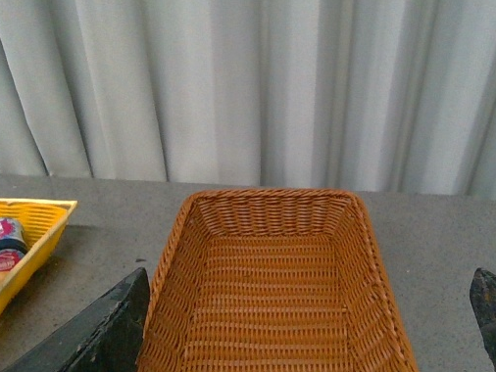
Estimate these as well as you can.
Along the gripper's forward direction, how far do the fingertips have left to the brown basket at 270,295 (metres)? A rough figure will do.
~0.26 m

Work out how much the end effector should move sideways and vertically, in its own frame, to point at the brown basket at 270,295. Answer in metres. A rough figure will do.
left by 0.01 m, down by 0.26 m

